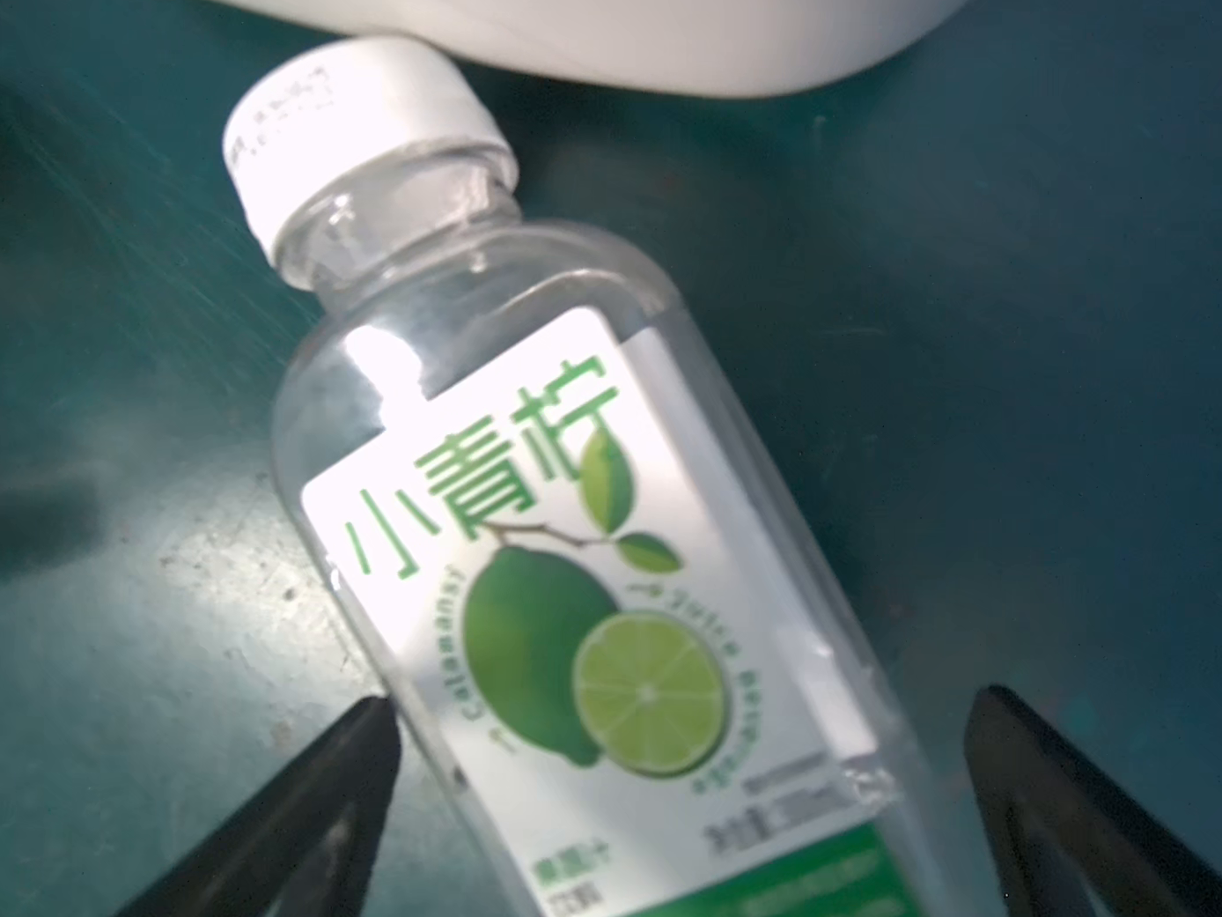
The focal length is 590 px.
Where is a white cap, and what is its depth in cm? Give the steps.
Pixel: (361, 99)
Edges: (230, 177), (476, 98)
Size in the image = √((476 - 230)² + (177 - 98)²) = 258 px
Physical size ≈ 3.7 cm
Distance = focal length · physical size / size in the image = 590 · 3.7 / 258 = 8.5 cm
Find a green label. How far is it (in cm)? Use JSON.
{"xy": [825, 902], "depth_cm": 8.6}
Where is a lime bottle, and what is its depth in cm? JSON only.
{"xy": [555, 531], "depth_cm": 8.3}
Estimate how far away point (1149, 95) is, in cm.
11.9
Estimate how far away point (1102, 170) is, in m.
0.120
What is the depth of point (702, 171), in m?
0.121
